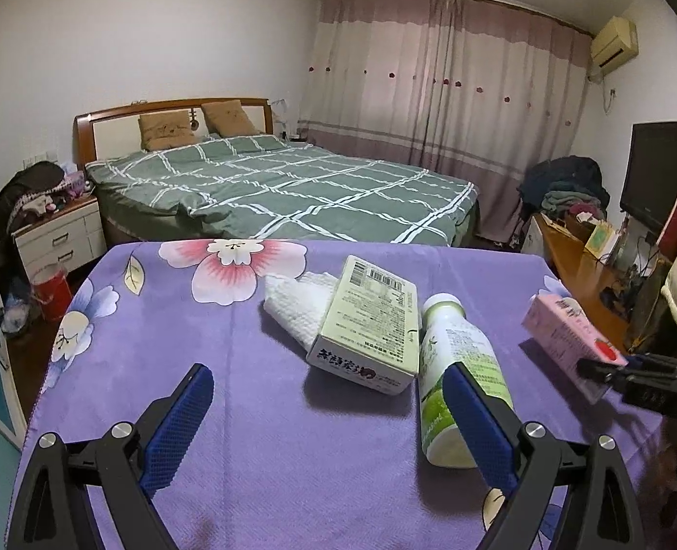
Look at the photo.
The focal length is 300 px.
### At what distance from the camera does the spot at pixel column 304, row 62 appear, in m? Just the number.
2.775

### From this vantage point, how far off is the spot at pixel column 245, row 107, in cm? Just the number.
235.8

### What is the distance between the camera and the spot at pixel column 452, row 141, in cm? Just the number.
252.1

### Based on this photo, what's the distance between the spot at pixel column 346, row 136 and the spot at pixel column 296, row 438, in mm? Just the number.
3247

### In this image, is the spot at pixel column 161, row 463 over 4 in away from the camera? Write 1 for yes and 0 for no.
0

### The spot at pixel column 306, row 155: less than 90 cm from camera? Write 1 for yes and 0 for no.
0

